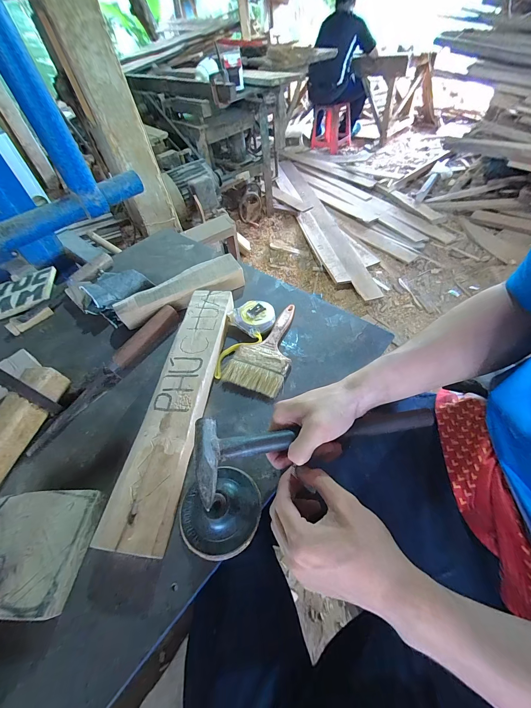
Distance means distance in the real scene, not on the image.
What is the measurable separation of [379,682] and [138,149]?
1395mm

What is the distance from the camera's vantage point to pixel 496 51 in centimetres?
166.5

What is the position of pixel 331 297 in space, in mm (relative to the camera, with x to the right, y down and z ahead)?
(386, -327, 1652)

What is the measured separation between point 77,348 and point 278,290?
38.6 centimetres

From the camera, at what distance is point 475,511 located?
11.59 inches

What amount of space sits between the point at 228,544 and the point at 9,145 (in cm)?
92.1

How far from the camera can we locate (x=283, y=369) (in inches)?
16.94

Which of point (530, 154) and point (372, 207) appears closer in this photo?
point (530, 154)

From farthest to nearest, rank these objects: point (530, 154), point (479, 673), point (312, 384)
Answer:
point (530, 154), point (312, 384), point (479, 673)

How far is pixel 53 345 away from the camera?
1.716 feet

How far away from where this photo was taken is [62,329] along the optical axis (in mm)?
542

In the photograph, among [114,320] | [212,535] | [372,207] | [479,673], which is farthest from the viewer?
[372,207]

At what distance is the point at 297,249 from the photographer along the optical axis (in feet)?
6.334

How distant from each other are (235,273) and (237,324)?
11.7cm

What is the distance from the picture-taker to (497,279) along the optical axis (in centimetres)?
157.4

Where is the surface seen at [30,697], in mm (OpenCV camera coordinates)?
(-206, 301, 249)

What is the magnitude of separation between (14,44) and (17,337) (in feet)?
1.468

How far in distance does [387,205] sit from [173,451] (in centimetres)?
240.5

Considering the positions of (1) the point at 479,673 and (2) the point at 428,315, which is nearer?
(1) the point at 479,673

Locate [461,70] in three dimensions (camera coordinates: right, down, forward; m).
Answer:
(1.265, -1.829, 1.836)

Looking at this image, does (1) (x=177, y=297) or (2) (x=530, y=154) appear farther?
(2) (x=530, y=154)

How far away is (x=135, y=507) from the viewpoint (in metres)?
0.303

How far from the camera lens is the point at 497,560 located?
10.63 inches
